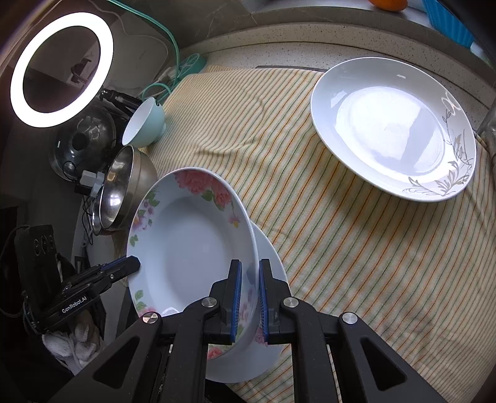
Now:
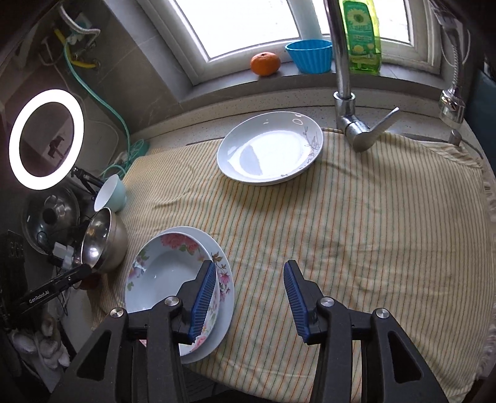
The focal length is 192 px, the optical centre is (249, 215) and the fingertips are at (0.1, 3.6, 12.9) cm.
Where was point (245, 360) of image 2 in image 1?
[265, 388]
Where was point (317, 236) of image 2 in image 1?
[416, 303]
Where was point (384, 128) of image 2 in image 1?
out of view
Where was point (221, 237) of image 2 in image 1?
[291, 244]
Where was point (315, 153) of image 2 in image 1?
[460, 169]
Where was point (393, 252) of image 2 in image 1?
[461, 347]
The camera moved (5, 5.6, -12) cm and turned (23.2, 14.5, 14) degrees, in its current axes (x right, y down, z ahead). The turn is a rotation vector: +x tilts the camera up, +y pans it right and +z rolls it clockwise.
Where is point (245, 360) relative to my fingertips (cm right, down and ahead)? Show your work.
Match in image 1: (265, 388)
Lens distortion: too large to triangulate
Depth ≈ 18.8 cm
Right of the camera ≈ -0.5 cm
Down from the camera ≈ 17.9 cm
Offset = (right, down, depth) - fingertips = (-0.5, 17.9, 18.8) - (0.1, 3.6, 12.9) = (-0.6, 14.3, 5.9) cm
Between the fingers? no
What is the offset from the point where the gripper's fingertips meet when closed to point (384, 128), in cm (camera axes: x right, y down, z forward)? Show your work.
Match in image 1: out of view, so can't triangulate
Depth ≈ 20.7 cm
Right of the camera ≈ 19.7 cm
Down from the camera ≈ -12.7 cm
Offset = (right, down, depth) - fingertips = (19.7, -12.7, 20.7) - (0.1, 3.6, 12.9) = (19.6, -16.3, 7.8) cm
Between the fingers? no
